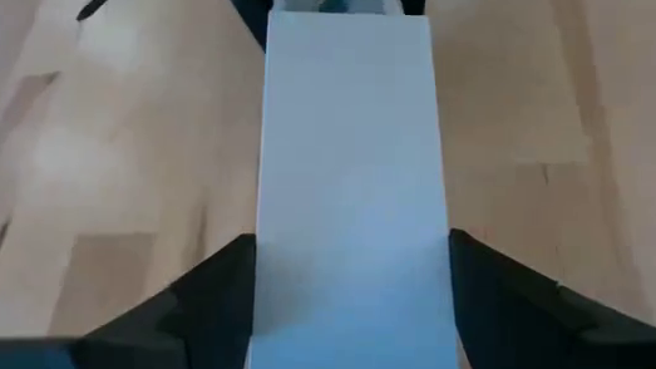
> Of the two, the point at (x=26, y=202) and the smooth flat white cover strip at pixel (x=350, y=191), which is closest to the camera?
The smooth flat white cover strip at pixel (x=350, y=191)
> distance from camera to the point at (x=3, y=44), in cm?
Approx. 26.2 cm
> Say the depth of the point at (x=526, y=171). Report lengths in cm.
Approx. 15.6 cm
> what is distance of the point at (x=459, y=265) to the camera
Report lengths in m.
Approx. 0.093 m
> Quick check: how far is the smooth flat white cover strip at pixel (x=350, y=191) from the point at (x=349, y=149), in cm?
Approx. 1.1 cm
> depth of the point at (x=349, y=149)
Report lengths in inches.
Approx. 4.1 in
